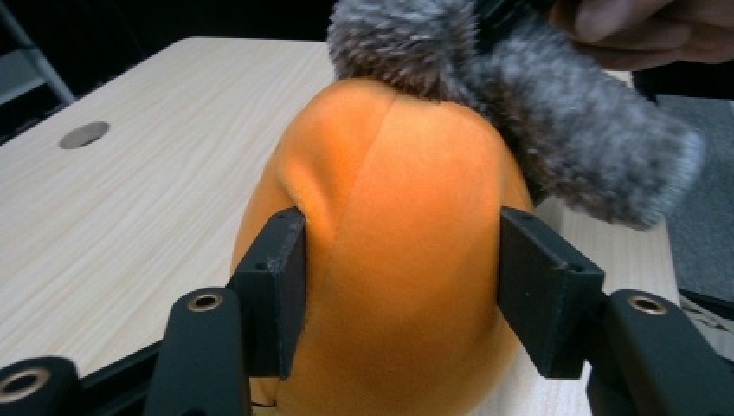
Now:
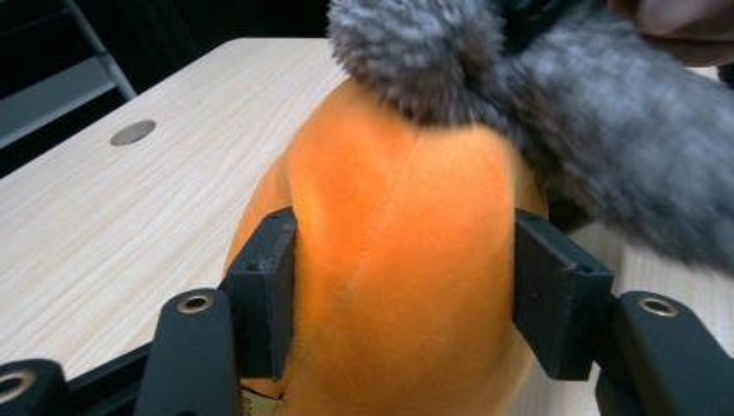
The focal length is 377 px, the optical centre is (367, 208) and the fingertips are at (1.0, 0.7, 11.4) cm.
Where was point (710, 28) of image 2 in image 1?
[627, 39]
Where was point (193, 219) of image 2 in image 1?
[161, 221]
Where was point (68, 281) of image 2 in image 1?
[30, 289]
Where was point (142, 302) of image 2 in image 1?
[116, 305]
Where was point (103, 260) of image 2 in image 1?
[67, 266]
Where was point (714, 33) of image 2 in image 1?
[630, 43]
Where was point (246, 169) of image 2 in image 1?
[212, 169]
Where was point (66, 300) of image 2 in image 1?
[32, 307]
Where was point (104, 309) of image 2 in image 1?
[74, 314]
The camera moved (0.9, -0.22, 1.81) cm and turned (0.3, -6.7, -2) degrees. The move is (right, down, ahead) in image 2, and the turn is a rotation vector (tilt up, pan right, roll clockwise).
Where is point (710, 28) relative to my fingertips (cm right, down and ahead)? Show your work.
In image 1: (627, 39)
Lens distortion: small, but the parallax is too slight for a reliable depth
Estimated depth ~ 13.1 cm
Right of the camera = (x - centre x) * depth / focal length = (710 - 367) * 13.1 / 377 = 11.9 cm
Down from the camera = (y - centre y) * depth / focal length = (28 - 208) * 13.1 / 377 = -6.3 cm
From the fingertips = (right, down, depth) - fingertips = (11.9, -6.3, 13.1) - (1.0, 0.7, 11.4) = (10.9, -7.0, 1.7) cm
Would the fingertips close on that exact spot? no
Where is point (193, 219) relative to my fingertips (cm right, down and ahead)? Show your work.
In image 1: (161, 221)
Lens distortion: small
Corrected for the turn = (161, 221) rotated by (-0.3, 6.7, 2) degrees = (215, 216)
Shift in x = 215 - 193 = 22 px
Pixels from centre = 215 - 367 = -152 px
Depth = (focal length * move right - pixels from centre * move ahead) / shift = (377 * 0.9 - (-152) * 1.81) / 22 = (339.3 - (-275.12)) / 22 = 614.42 / 22 = 27.9 cm
Right of the camera = (x - centre x) * depth / focal length = (193 - 367) * 27.9 / 377 = -12.9 cm
Down from the camera = (y - centre y) * depth / focal length = (219 - 208) * 27.9 / 377 = 0.8 cm
From the fingertips = (right, down, depth) - fingertips = (-12.9, 0.8, 27.9) - (1.0, 0.7, 11.4) = (-13.9, 0.1, 16.5) cm
Would the fingertips close on that exact spot? no
